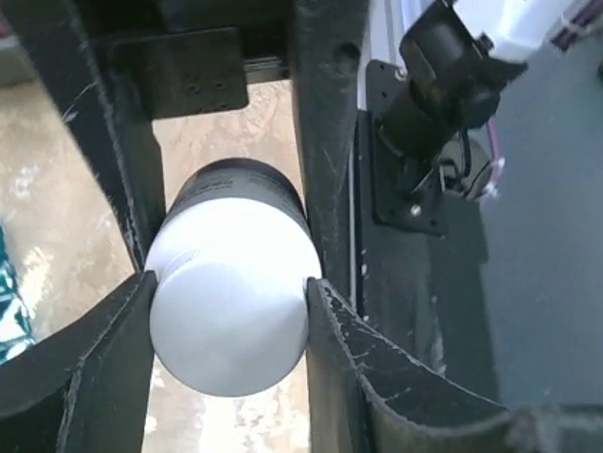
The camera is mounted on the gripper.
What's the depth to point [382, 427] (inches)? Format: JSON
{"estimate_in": 2.4}
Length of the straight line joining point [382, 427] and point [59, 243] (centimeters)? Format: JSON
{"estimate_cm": 35.7}
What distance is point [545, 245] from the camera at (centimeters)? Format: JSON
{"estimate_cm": 54.7}
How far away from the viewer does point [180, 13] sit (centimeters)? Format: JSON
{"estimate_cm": 15.9}
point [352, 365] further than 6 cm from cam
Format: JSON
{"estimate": true}
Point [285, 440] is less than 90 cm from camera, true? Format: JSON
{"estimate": true}
